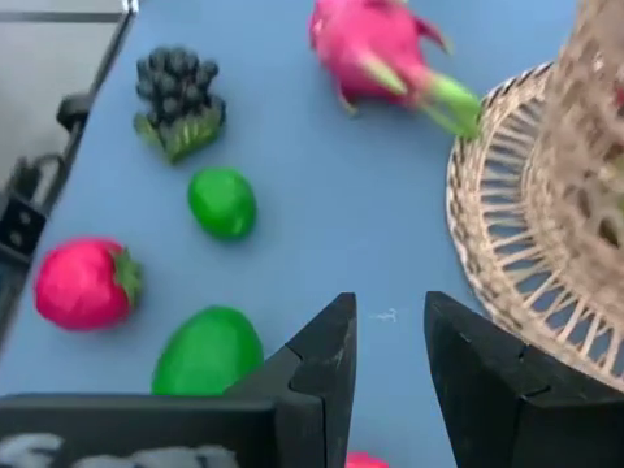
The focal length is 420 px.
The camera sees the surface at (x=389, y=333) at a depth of 31 cm.
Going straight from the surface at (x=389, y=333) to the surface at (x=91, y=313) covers 20 cm.
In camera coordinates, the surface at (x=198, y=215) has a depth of 33 cm.
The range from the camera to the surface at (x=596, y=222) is 23 cm.
